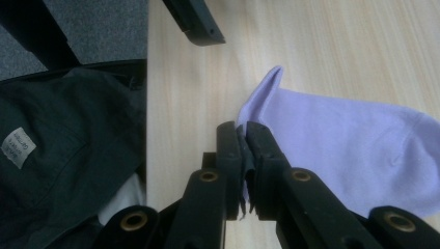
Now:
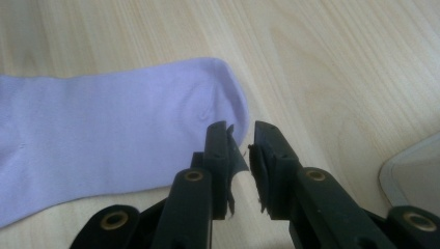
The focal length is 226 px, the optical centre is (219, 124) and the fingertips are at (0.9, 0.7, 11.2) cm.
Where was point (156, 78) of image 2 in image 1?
[352, 112]
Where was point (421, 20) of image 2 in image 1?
out of view
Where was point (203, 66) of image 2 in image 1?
[403, 116]
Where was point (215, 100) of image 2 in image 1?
[409, 150]
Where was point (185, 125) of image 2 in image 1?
[375, 165]
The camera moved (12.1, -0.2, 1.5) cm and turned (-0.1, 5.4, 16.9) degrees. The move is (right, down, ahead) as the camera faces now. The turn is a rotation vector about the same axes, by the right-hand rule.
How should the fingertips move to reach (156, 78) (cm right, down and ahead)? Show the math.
Same point in image 1: (352, 112)
Lens distortion: small
Without the rotation = (352, 112) rotated by (0.1, -5.4, -16.9) degrees = (316, 79)
Disparity in x = 316 - 156 = 160 px
Pixels from centre = 316 - 219 = 97 px
Depth = (focal length * move right - pixels from centre * move ahead) / disparity = (226 * 12.1 - 97 * 1.5) / 160 = (2734.6 - 145.5) / 160 = 2589.1 / 160 = 16.2 cm
Right of the camera = (x - centre x) * depth / focal length = (156 - 219) * 16.2 / 226 = -4.5 cm
Down from the camera = (y - centre y) * depth / focal length = (78 - 124) * 16.2 / 226 = -3.3 cm
Offset = (right, down, depth) - fingertips = (-4.5, -3.3, 16.2) - (0.9, 0.7, 11.2) = (-5.4, -4.0, 5.0) cm
Would the fingertips close on that exact spot? no
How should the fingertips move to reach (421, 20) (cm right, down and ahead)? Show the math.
Same point in image 1: out of view, so can't triangulate
Depth ≈ 18.3 cm
Right of the camera ≈ 16.5 cm
Down from the camera ≈ -8.5 cm
Offset = (right, down, depth) - fingertips = (16.5, -8.5, 18.3) - (0.9, 0.7, 11.2) = (15.6, -9.2, 7.1) cm
Would the fingertips close on that exact spot? no
